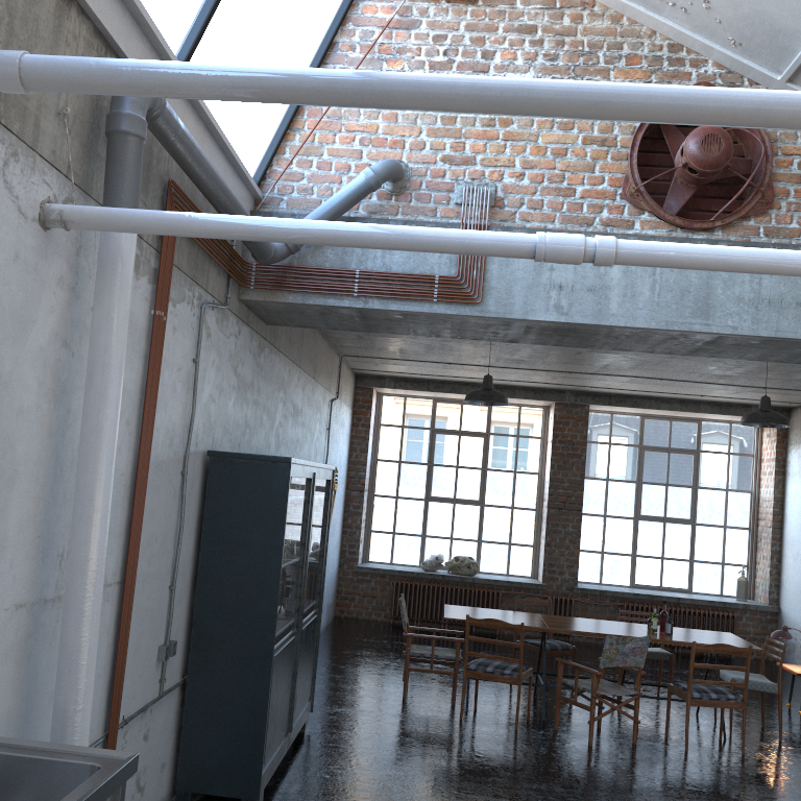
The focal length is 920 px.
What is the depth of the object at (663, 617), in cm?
961.8
